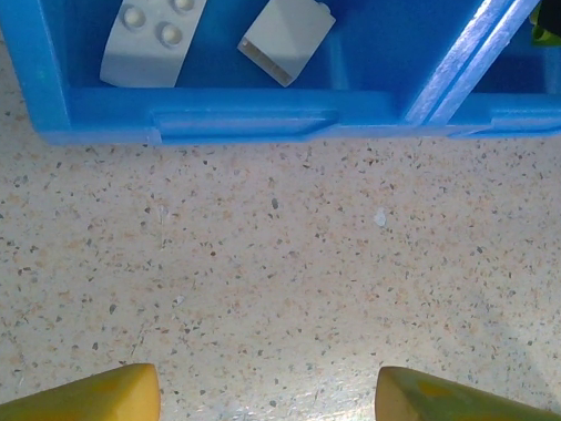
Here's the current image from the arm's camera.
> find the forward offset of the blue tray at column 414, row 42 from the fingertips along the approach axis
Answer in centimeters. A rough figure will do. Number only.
12
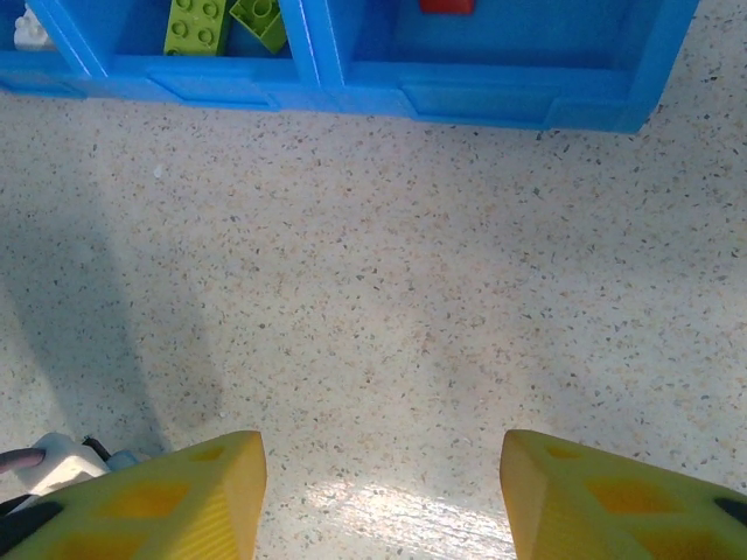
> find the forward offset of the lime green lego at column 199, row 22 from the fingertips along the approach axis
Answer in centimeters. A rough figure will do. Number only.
26
